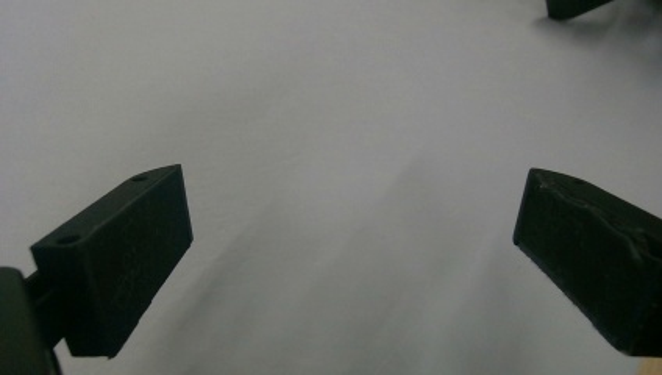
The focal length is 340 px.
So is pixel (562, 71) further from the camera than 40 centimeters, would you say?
No
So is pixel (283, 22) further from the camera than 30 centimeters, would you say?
No
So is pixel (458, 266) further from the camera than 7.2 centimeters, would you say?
Yes
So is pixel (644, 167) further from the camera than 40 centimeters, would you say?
No
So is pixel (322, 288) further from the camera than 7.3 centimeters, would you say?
Yes
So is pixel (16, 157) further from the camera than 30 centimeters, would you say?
No
